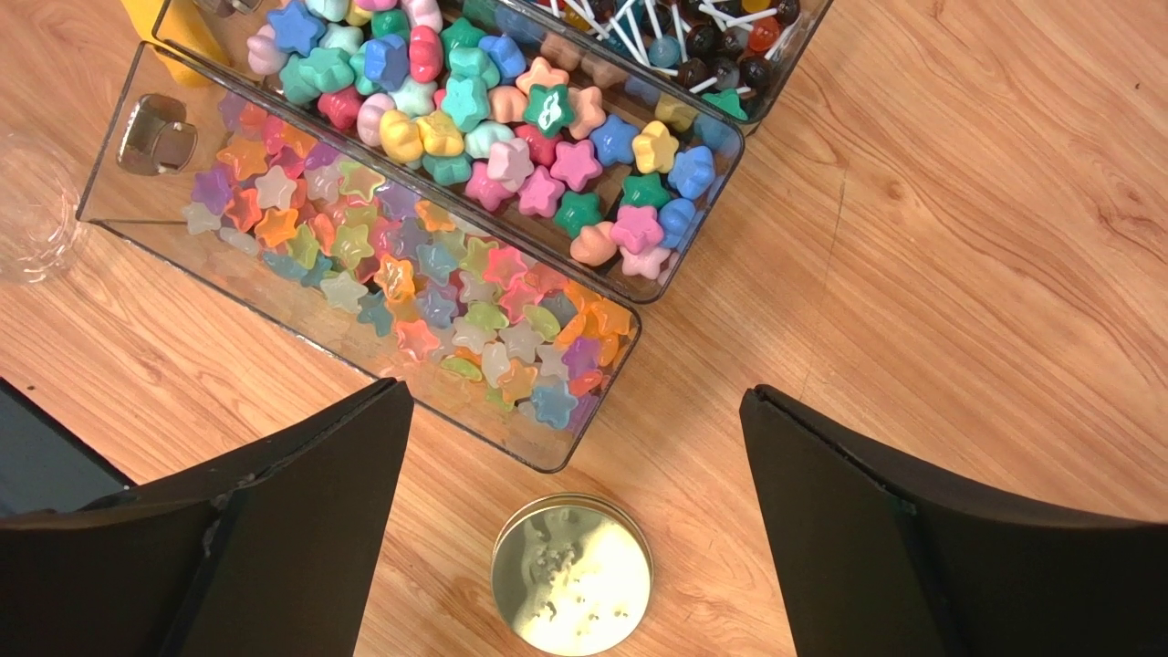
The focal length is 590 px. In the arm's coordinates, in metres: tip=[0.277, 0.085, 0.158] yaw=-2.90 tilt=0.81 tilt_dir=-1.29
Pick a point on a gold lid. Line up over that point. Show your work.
Gold lid: at (572, 575)
Spot straight below the gripper: (589, 344)
Gap right in the picture ≈ -0.009 m
Gap up in the picture ≈ -0.120 m
Picture right, in the arm's axes = (cos(yaw), sin(yaw)) = (cos(-2.90), sin(-2.90)) = (-0.971, -0.239)
Picture up, in the arm's axes = (-sin(yaw), cos(yaw)) = (0.239, -0.971)
Move = gap right × picture right + gap up × picture up = -0.009 × (-0.971, -0.239) + (-0.120) × (0.239, -0.971) = (-0.020, 0.119) m
Goal = tip + move = (0.277, 0.085) + (-0.020, 0.119) = (0.257, 0.204) m
Length of the move = √((-0.020)² + 0.119²) = 0.121 m
Lined up to begin with (within 0.02 m)? 0.121 ≥ 0.02, so no
